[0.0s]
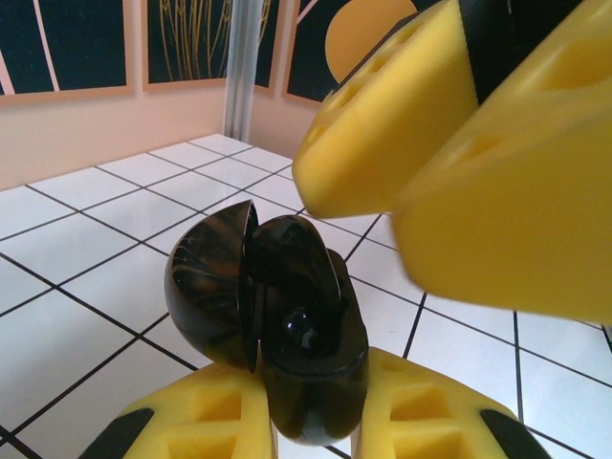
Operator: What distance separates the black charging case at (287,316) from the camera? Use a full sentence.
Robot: The camera is separated from the black charging case at (287,316) by 7.1 cm.
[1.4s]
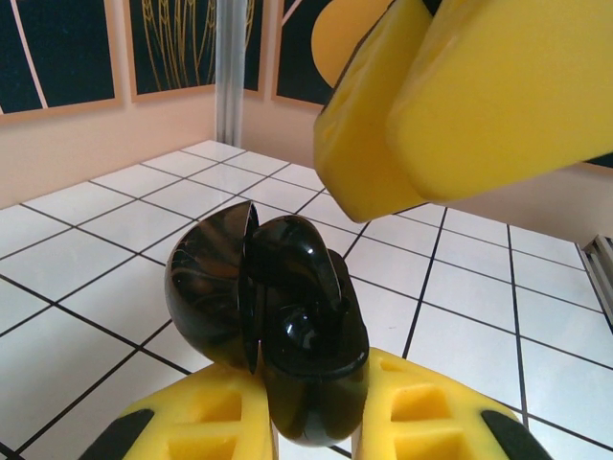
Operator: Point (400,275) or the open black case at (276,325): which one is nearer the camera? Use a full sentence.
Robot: Of the two, point (400,275) and the open black case at (276,325), the one nearest the camera is the open black case at (276,325).
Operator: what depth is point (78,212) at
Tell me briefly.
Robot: In camera coordinates, point (78,212) has a depth of 48.0 cm.
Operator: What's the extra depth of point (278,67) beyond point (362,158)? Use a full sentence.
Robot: The depth of point (278,67) exceeds that of point (362,158) by 67.5 cm.
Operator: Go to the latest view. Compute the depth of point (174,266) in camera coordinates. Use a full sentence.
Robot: The distance from the camera to point (174,266) comes out to 6.9 cm.
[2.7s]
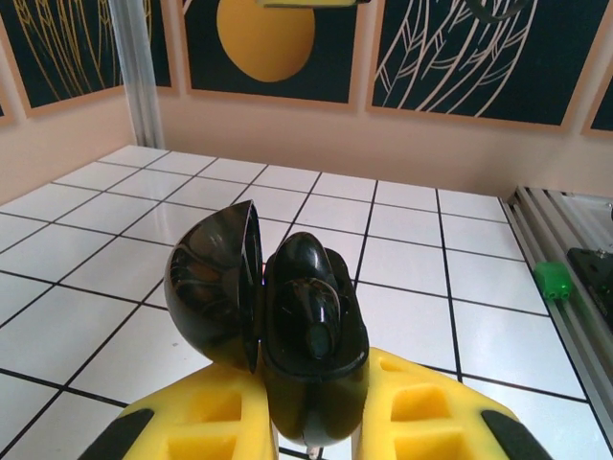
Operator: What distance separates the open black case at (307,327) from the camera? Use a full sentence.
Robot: The camera depth at the open black case at (307,327) is 6.4 cm.
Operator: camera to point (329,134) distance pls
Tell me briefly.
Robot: The distance between the lens and point (329,134) is 71.1 cm.
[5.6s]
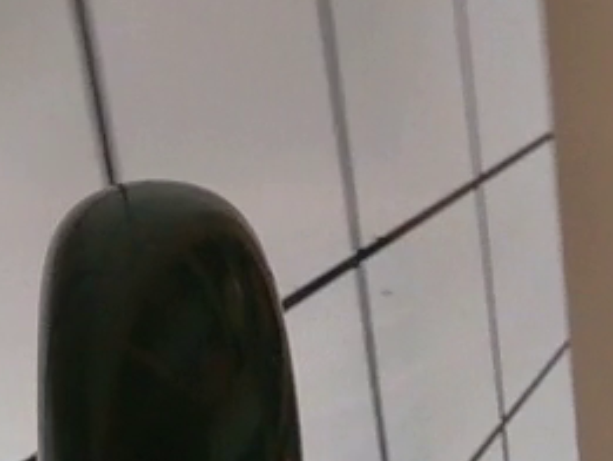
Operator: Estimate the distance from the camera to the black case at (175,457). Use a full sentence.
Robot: The distance between the lens and the black case at (175,457) is 6.4 cm.
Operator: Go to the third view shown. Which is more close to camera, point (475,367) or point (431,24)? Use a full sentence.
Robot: The nearer to the camera, of point (475,367) and point (431,24), is point (475,367).
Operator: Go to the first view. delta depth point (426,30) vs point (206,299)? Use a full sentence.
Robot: The offset in depth of point (426,30) relative to point (206,299) is 2.8 cm.
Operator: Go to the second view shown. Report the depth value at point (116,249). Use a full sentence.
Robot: From where the picture was taken, point (116,249) is about 42.4 cm away.
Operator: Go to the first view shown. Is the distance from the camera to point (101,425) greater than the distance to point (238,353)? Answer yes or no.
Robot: Yes.
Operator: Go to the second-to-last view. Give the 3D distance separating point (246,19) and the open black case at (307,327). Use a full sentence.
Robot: distance from point (246,19) to the open black case at (307,327) is roughly 71.1 cm
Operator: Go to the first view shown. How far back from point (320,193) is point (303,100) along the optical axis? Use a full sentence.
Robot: The depth of point (303,100) minus the depth of point (320,193) comes out to 67.2 cm.
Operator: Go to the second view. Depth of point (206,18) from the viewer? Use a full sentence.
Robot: From where the picture was taken, point (206,18) is about 69.6 cm away.
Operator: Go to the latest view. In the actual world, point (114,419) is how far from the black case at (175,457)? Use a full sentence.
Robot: A straight line from point (114,419) to the black case at (175,457) would be 0.5 cm long.
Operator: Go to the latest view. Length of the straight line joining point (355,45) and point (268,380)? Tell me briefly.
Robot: Going straight from point (355,45) to point (268,380) covers 22.6 cm.
